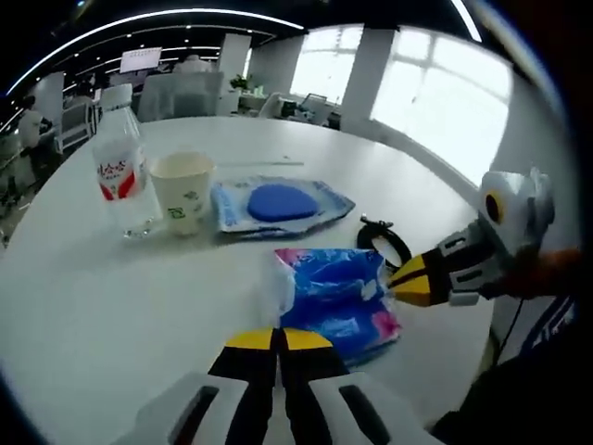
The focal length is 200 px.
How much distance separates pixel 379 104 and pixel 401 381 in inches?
120.45

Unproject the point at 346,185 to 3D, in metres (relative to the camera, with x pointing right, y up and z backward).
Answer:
(0.122, 0.099, -0.386)

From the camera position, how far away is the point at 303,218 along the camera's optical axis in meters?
0.267

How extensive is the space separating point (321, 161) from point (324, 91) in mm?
3456

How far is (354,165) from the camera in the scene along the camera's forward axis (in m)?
0.497

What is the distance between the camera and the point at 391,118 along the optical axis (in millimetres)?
2037

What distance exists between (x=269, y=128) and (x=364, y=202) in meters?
0.472

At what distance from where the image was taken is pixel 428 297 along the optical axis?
0.436 feet

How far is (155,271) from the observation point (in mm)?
171

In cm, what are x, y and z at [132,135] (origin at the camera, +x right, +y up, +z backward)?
(-15.0, 9.5, -12.6)

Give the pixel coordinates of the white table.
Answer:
(83, 306)

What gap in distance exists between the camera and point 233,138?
492 millimetres

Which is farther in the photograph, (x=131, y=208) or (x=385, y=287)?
(x=131, y=208)

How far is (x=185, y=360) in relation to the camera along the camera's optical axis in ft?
0.391

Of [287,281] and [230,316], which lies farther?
[230,316]

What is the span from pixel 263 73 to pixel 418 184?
5.411 meters

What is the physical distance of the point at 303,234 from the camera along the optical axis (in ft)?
0.836

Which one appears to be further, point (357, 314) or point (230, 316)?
point (230, 316)
